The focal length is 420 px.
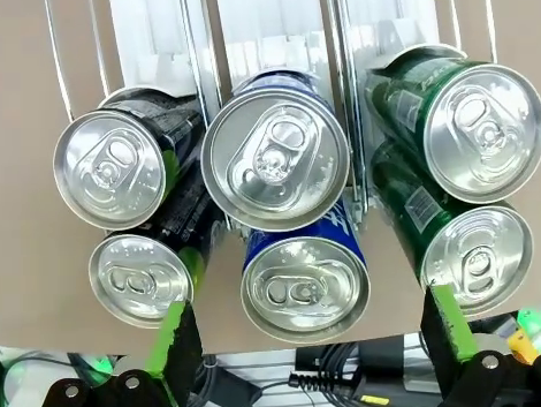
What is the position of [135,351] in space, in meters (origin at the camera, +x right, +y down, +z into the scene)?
(-0.128, 0.140, 0.366)

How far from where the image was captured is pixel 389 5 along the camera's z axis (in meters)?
0.241

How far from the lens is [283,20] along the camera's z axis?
247 mm

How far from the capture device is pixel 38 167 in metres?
0.301

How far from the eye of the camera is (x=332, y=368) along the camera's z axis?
51.9cm

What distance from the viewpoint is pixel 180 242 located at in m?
0.185

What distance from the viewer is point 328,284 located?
0.159m

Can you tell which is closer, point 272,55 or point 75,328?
point 272,55

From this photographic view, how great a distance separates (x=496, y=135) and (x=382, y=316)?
0.236m

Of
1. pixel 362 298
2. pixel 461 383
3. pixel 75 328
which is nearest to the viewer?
pixel 461 383

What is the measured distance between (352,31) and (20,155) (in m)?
0.272

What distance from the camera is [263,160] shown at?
14.1 centimetres

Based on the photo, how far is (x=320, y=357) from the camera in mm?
519

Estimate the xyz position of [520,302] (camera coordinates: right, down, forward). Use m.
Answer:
(0.229, 0.093, 0.329)

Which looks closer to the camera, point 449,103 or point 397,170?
point 449,103

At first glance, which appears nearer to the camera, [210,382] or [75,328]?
[75,328]

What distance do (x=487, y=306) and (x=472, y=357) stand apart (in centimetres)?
7.7

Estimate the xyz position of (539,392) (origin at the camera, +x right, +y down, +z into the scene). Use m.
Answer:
(0.067, 0.048, 0.082)

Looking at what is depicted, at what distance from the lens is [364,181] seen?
28.1cm

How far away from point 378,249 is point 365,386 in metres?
0.282

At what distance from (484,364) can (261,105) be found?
4.11 inches

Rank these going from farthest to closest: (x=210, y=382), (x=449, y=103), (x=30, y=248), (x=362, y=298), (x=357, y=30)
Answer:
(x=210, y=382)
(x=30, y=248)
(x=357, y=30)
(x=362, y=298)
(x=449, y=103)

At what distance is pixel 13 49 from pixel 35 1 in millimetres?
41
